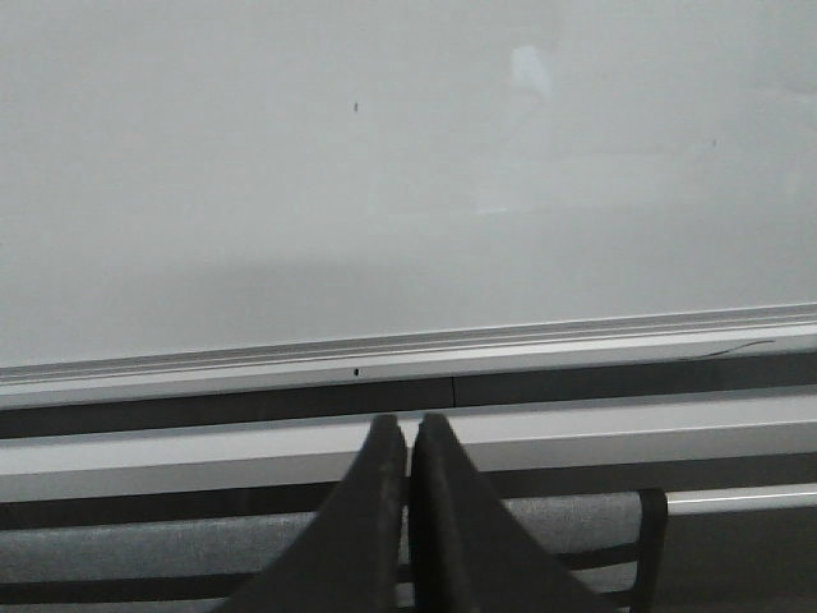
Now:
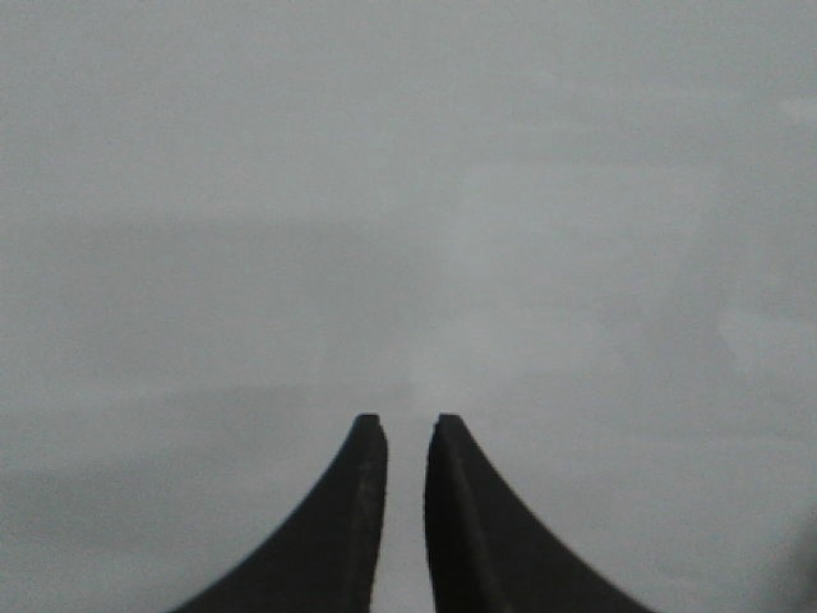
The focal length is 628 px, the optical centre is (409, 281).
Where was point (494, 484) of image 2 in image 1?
on the gripper
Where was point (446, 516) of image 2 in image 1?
on the gripper
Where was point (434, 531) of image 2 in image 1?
on the gripper
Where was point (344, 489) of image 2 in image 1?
on the gripper
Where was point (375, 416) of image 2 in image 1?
on the gripper
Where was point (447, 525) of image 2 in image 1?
on the gripper
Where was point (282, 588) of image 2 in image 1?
on the gripper
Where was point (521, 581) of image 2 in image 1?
on the gripper
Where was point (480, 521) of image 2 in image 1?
on the gripper
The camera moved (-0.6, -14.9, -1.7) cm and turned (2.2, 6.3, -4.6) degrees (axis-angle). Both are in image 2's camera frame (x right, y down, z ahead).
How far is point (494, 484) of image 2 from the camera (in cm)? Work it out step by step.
Same point in image 1: it moves with the camera, so can't triangulate
Depth ~ 8.9 cm
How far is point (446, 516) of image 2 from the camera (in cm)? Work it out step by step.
Same point in image 1: it moves with the camera, so can't triangulate
Depth ~ 9.1 cm
